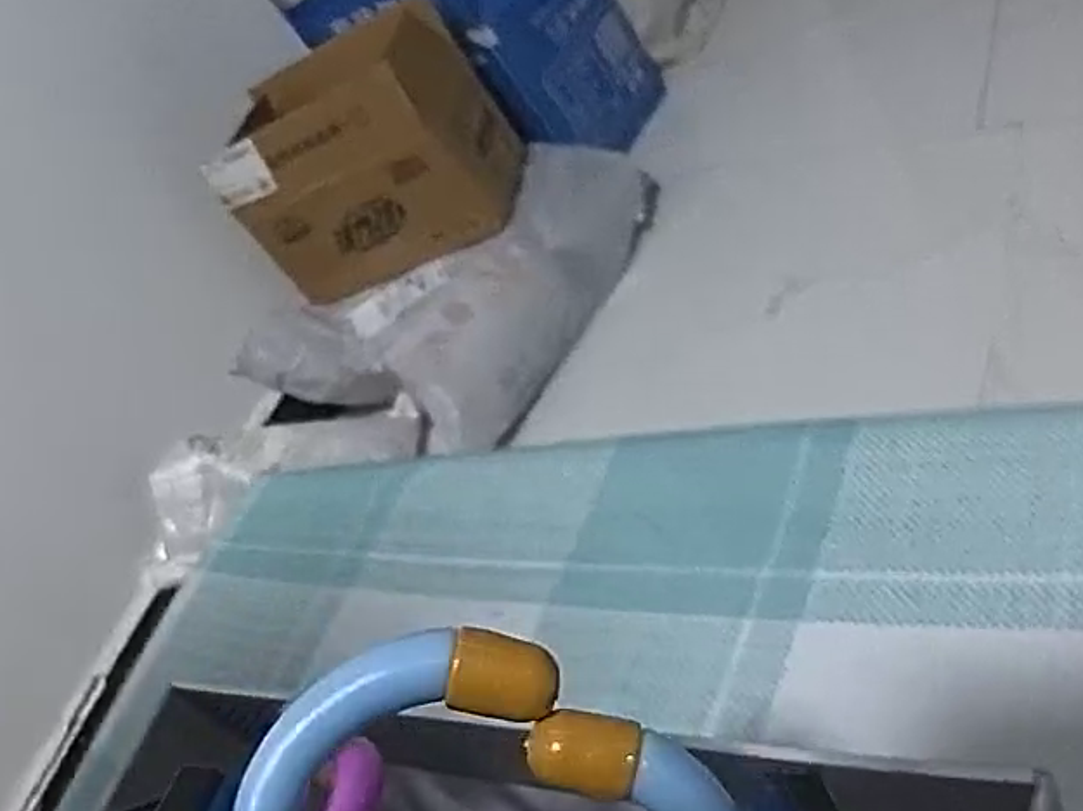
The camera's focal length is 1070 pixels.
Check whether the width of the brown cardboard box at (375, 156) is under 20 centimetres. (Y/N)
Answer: N
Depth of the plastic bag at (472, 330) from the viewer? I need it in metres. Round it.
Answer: 1.02 metres
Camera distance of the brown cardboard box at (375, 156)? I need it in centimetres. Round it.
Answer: 102 centimetres
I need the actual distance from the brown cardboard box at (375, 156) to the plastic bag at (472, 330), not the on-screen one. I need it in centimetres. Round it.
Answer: 20 centimetres
